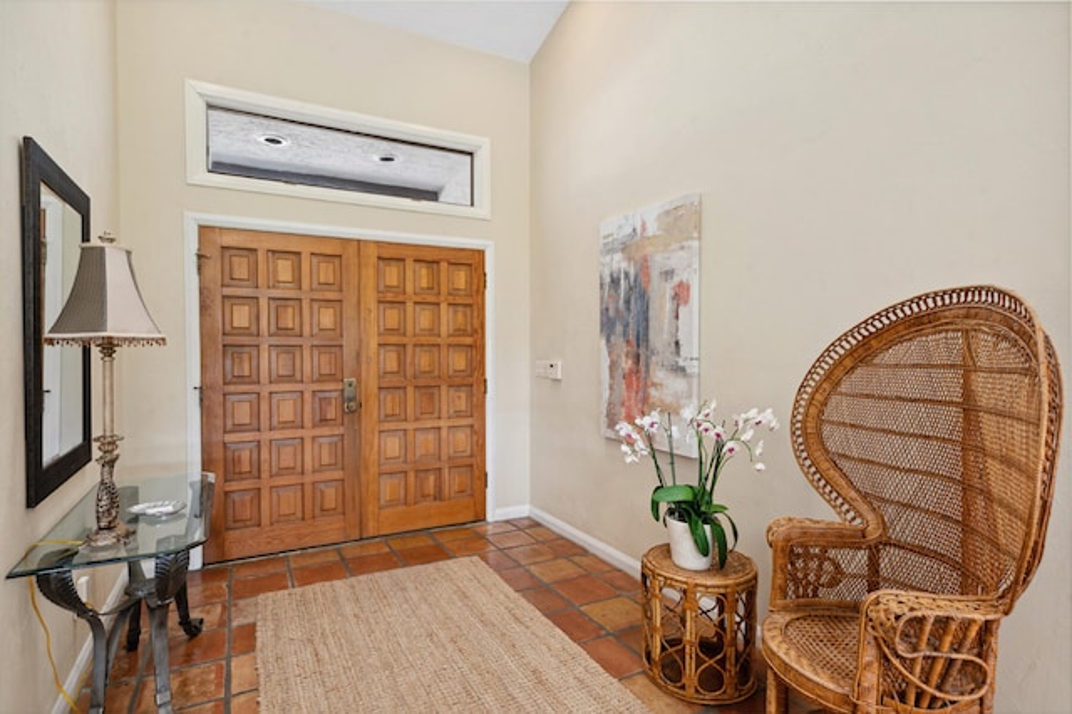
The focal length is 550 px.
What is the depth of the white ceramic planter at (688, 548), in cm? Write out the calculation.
Edges: (666, 518), (710, 569)
Physical size: about 24.9 cm
Apparent size = sqrt((710 - 666)^2 + (569 - 518)^2) = 67 px
Depth = focal length * physical size / apparent size = 550 * 24.9 / 67 = 204.4 cm
